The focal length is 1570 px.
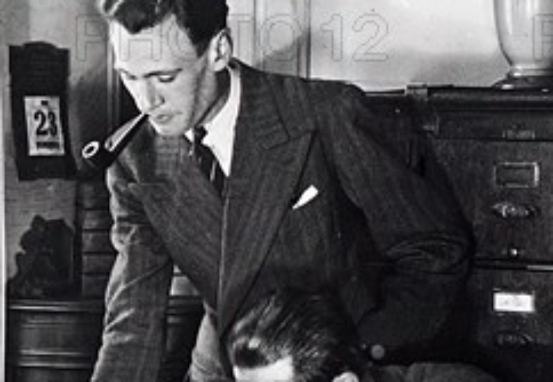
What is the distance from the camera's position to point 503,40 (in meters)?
2.51

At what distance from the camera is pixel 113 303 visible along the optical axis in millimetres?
2453

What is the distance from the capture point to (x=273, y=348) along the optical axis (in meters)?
2.35

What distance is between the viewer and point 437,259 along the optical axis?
2.44 meters

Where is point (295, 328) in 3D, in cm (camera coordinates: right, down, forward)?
(3, 21, 236)

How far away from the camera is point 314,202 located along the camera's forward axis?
2.44 m

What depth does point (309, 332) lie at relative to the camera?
2.36 metres

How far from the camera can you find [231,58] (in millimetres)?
2459

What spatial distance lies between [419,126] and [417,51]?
0.50 feet

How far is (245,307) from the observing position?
2.40 metres

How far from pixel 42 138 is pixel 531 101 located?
759 millimetres

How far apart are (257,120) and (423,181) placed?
0.92 feet

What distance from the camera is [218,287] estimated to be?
2.42m

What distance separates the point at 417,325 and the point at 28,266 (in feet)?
2.01

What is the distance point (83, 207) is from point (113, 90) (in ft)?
0.64

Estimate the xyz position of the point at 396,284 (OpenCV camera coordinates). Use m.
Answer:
(0.19, 0.15, 2.42)

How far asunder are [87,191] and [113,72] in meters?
0.20

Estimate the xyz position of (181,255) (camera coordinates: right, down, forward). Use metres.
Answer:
(-0.15, 0.10, 2.45)
